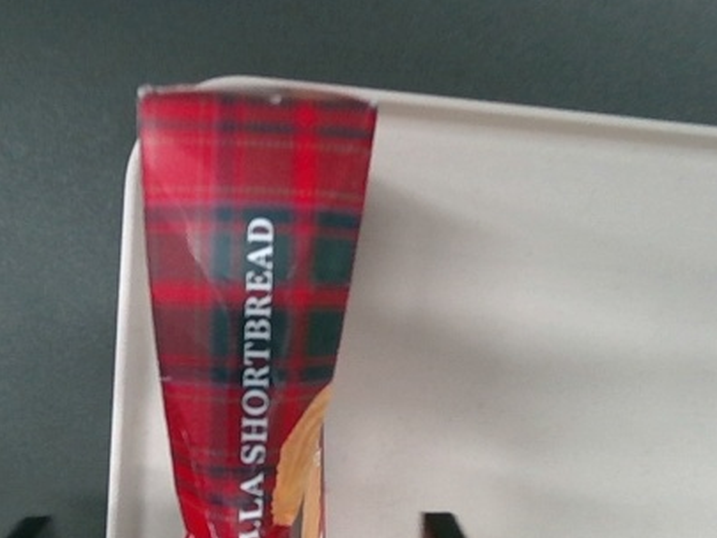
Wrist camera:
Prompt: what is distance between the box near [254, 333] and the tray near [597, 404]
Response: 17.8 centimetres

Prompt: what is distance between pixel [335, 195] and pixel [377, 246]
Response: 12.5 centimetres

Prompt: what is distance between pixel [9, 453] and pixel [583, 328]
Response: 19.6 centimetres

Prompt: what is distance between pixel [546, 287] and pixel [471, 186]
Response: 4.3 centimetres

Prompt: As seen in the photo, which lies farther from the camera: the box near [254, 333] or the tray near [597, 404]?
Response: the tray

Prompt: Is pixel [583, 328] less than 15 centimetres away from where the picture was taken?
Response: no

